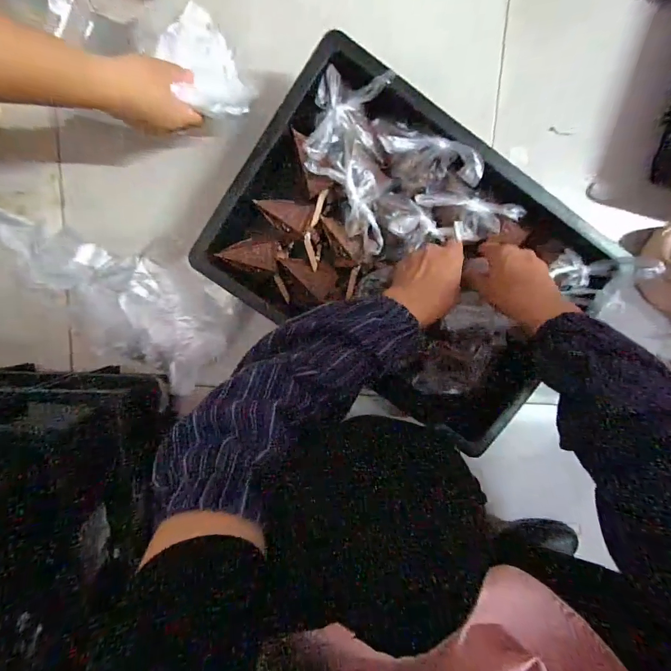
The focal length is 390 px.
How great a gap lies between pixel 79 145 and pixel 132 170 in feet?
0.293

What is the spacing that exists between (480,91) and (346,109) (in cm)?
19.4

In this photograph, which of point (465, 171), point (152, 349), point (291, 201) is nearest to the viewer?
point (465, 171)

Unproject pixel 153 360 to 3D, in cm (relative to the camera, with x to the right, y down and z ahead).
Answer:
(-26.9, 3.7, 56.9)

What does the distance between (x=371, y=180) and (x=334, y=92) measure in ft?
0.347

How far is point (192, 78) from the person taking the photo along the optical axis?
43.9 cm

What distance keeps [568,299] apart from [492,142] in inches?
9.17

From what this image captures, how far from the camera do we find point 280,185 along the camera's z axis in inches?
18.66

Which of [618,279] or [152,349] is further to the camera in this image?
[152,349]

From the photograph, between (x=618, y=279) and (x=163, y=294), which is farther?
(x=163, y=294)

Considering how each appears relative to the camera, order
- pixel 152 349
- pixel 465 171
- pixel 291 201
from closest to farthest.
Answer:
pixel 465 171 → pixel 291 201 → pixel 152 349

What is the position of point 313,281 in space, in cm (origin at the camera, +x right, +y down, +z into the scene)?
(-2.9, -7.0, 50.2)

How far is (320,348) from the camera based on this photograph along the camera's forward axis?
1.379ft

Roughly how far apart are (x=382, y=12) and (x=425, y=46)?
0.230 ft

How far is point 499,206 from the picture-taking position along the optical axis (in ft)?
1.514

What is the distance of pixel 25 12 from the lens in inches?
19.06

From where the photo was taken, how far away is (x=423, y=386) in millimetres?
498

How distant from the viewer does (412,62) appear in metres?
0.521

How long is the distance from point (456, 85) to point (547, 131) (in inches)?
5.53

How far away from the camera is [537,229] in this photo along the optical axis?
47.2 cm

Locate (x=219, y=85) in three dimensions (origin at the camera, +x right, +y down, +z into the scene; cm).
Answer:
(-13.5, -29.1, 45.0)

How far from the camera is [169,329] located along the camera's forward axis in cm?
54.1

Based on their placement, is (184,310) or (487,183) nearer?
(487,183)
